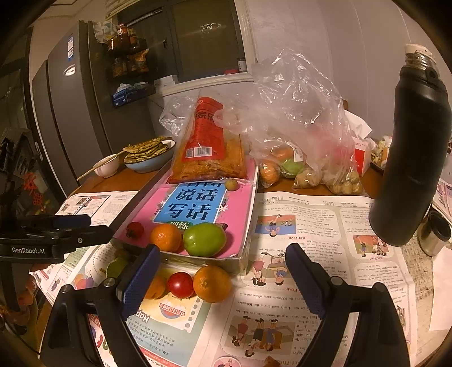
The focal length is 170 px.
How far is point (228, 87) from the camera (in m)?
1.10
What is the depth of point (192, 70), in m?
1.11
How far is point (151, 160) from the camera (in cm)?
45.4
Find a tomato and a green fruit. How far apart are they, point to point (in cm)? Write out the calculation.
Tomato: pixel (179, 283), depth ≈ 17.0 cm
Green fruit: pixel (204, 240), depth ≈ 19.1 cm
Gap in the image plane ≈ 5.4 cm
Depth gap = 19.1 - 17.0 = 2.1 cm
Distance = sqrt(gap in the image plane^2 + depth gap^2) = sqrt(5.4^2 + 2.1^2) = 5.8 cm
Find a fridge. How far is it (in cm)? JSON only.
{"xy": [82, 128], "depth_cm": 72.0}
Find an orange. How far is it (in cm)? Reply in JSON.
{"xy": [212, 284], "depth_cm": 15.8}
